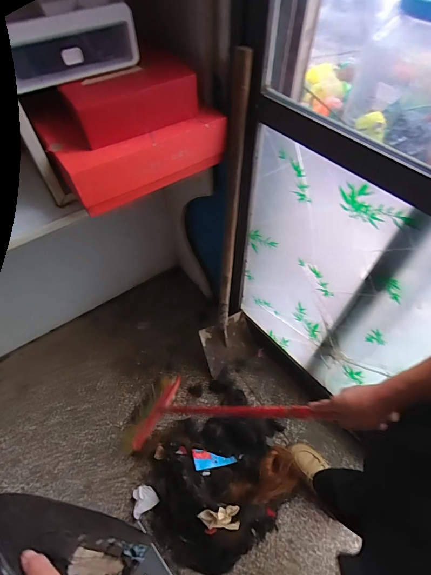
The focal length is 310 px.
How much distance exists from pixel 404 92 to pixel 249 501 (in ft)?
3.74

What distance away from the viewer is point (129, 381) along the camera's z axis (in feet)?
3.85

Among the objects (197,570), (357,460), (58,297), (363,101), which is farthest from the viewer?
(58,297)

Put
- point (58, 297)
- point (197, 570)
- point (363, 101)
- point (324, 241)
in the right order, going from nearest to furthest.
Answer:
point (324, 241) → point (363, 101) → point (197, 570) → point (58, 297)

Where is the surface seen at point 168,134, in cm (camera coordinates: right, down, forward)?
(-8.6, -28.2, 56.8)

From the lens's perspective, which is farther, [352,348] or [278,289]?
[278,289]

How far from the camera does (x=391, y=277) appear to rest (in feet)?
1.97

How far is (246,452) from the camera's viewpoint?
97.8cm

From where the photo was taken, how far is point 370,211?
55.3cm

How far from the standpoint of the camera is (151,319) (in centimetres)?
131.5

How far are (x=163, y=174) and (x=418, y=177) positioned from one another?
0.43 metres

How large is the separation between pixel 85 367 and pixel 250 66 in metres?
1.15

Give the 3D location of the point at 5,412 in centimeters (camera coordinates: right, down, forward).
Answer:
(-77.4, 45.9, 113.4)

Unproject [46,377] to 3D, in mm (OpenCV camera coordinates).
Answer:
(-670, 356, 1216)

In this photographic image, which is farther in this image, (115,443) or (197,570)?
(115,443)

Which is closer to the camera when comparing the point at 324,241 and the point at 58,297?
the point at 324,241

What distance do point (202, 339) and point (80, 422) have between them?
52.9 centimetres

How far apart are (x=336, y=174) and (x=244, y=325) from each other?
0.72 m

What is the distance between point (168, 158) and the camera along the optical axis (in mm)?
583

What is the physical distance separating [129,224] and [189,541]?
3.263 feet

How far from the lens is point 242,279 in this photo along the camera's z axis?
3.560 feet

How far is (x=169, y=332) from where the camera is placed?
128.7cm

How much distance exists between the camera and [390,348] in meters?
0.71
